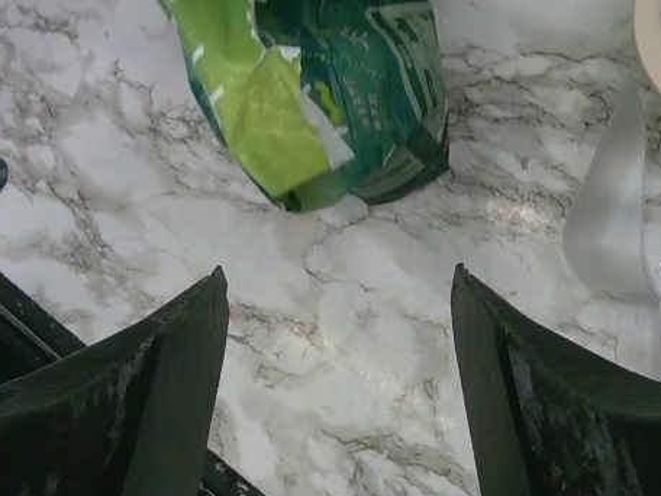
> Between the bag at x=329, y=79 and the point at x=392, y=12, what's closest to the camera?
the bag at x=329, y=79
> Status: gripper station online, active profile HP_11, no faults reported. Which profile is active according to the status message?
The active profile is HP_11.
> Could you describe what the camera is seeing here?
Two dark gripper fingers reach in from the bottom over a white surface with grey marble veining. A shiny green bag lies at the top, and a pale translucent object sits at the right edge. Part of something long and black shows at the lower left.
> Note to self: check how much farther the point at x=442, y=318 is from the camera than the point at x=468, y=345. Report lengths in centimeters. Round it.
approx. 23 cm
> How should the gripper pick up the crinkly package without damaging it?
Pinch it gently, without crushing it.
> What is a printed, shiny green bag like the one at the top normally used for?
Packaging a product, such as food.
